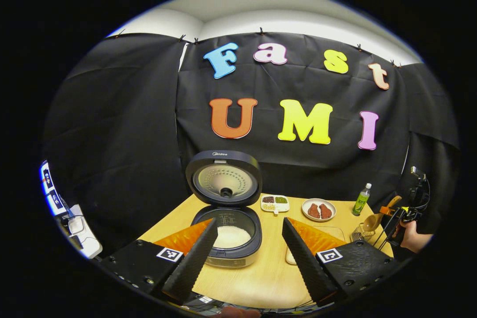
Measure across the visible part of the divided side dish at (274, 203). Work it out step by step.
True size ≈ 14.8 cm
Edges: (260, 203), (289, 205)
Apparent size = √((289 − 260)² + (205 − 203)²) = 29 px
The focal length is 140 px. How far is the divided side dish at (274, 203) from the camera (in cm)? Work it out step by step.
Distance = focal length × true size ÷ apparent size = 140 × 14.8 ÷ 29 = 71.4 cm
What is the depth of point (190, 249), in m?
0.076
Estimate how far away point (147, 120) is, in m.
0.659
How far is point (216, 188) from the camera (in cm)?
43.6
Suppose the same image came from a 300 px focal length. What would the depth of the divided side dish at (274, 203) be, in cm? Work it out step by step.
Distance = focal length × true size ÷ apparent size = 300 × 14.8 ÷ 29 = 153.1 cm
